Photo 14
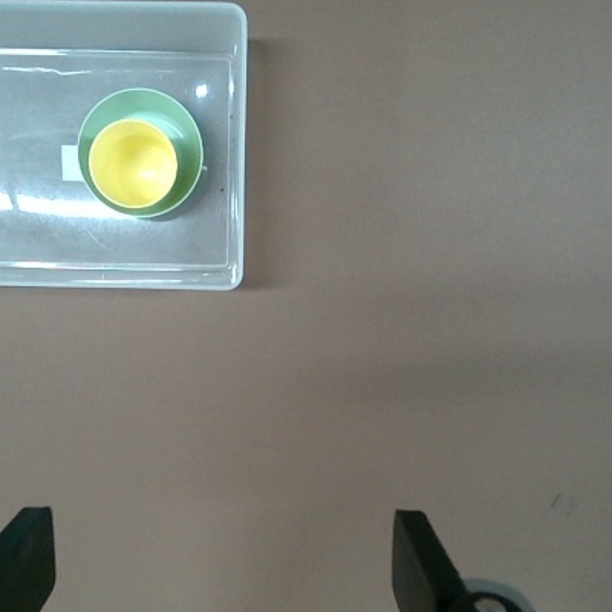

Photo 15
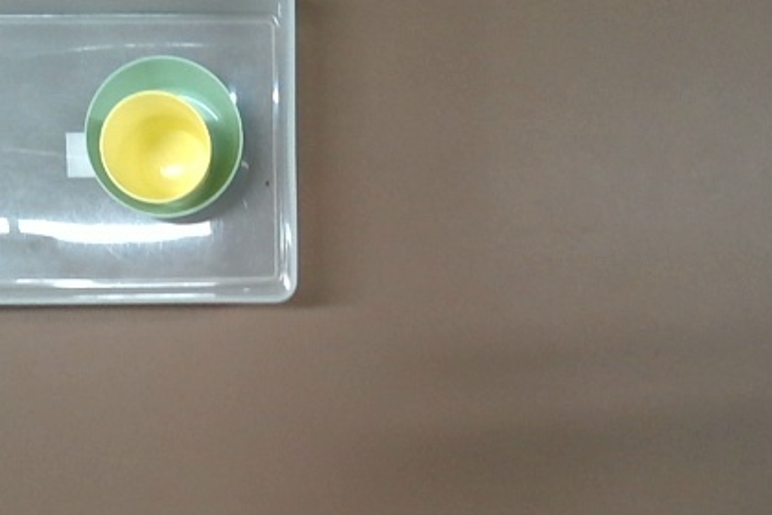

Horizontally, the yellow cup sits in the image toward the left.
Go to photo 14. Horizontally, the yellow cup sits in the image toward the left.
